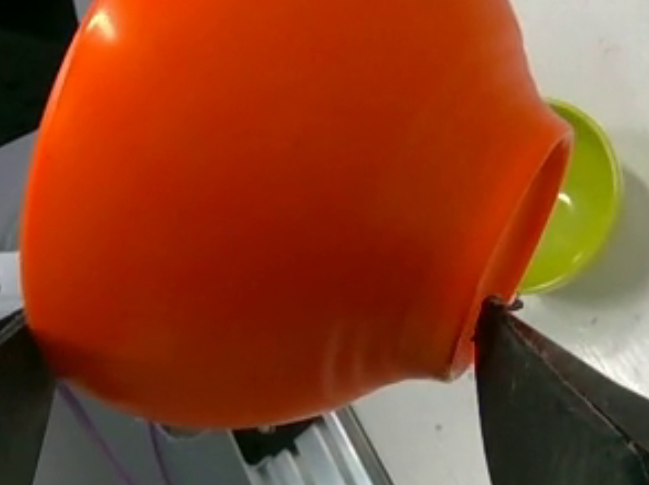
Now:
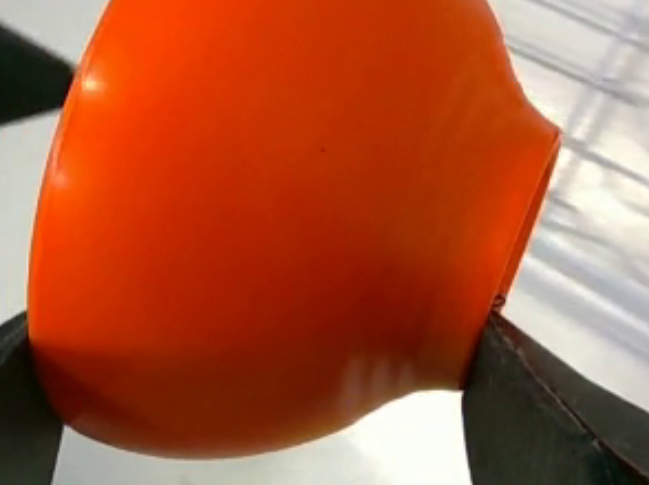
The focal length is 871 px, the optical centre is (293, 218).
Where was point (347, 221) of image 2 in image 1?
moved
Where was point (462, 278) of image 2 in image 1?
moved
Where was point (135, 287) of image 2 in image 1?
moved
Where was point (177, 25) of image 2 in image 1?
moved
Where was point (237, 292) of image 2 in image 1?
moved
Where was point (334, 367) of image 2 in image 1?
moved
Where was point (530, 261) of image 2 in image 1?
out of view
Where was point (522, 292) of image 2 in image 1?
out of view
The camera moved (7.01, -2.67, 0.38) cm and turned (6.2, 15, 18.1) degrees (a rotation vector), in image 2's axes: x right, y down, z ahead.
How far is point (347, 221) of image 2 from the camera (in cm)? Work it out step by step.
In image 1: it moved, so can't triangulate
Estimated depth ≈ 11.8 cm
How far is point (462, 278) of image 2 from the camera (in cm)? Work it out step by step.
In image 1: it moved, so can't triangulate
Estimated depth ≈ 13.1 cm
